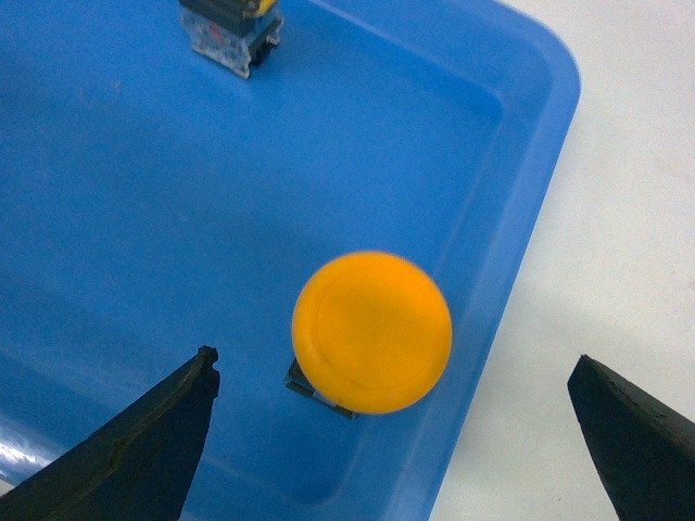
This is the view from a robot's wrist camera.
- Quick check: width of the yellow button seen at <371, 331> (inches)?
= 1.5
